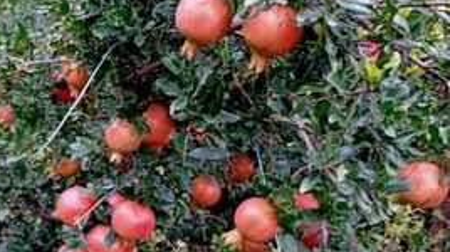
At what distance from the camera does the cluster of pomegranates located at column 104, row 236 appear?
1.72 metres
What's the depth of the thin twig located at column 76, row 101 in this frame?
1.60 metres
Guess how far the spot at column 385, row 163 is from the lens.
1.47 metres
